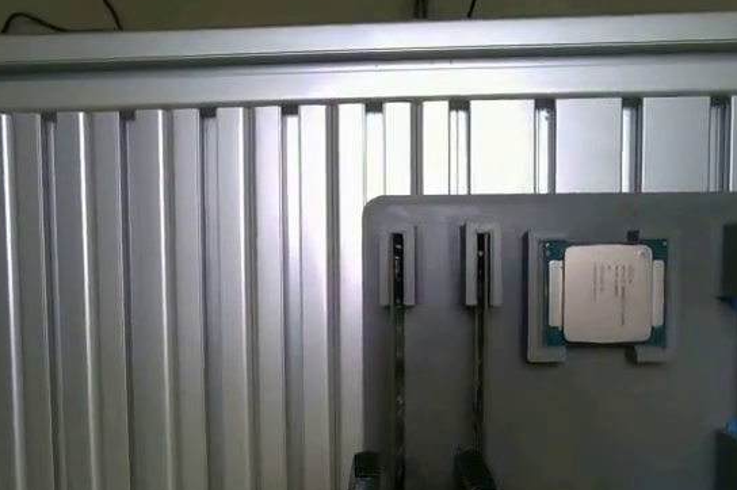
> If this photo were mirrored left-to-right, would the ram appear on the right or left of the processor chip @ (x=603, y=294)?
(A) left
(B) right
(B)
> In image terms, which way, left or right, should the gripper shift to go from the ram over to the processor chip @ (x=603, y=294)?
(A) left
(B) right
(B)
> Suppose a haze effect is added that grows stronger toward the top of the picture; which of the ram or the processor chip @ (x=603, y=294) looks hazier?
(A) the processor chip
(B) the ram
(A)
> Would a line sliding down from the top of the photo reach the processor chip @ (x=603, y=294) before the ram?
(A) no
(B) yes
(B)
